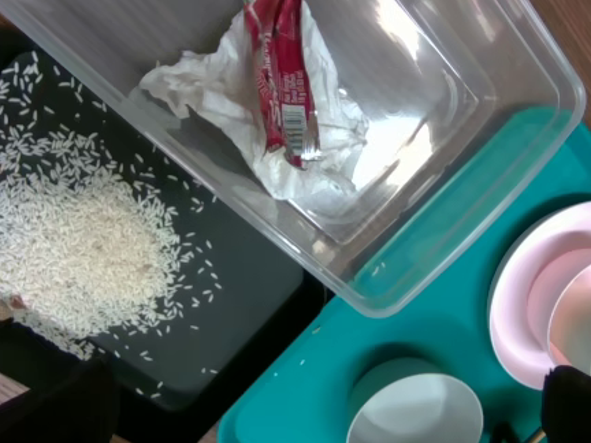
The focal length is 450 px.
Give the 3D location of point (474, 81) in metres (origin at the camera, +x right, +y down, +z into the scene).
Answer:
(0.136, -0.107, 0.329)

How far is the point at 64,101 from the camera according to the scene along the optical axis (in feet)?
0.997

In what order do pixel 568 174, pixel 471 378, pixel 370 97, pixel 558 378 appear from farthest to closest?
pixel 471 378
pixel 568 174
pixel 370 97
pixel 558 378

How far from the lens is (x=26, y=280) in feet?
1.086

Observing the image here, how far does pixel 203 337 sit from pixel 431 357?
203mm

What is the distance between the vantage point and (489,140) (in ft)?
1.099

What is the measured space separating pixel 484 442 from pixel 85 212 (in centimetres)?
42.2

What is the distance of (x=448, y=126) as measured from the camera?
0.338 m

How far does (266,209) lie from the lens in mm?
307

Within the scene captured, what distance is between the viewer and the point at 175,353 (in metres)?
0.363

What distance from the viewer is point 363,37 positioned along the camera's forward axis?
0.313 metres

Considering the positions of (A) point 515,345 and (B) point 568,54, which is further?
(A) point 515,345

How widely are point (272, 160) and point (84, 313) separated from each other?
188 millimetres

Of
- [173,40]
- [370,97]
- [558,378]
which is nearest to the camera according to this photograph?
[558,378]

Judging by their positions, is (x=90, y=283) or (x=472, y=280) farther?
(x=472, y=280)

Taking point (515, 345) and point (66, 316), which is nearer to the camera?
point (66, 316)

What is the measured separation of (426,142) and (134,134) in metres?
0.213

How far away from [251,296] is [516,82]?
0.251 metres

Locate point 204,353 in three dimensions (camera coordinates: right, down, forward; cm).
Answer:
(-7.3, 10.7, 36.6)

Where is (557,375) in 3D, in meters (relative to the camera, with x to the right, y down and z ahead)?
(0.054, 0.031, 0.086)

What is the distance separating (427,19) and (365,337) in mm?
257

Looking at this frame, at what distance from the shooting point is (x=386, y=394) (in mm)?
393

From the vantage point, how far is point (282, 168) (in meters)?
0.290
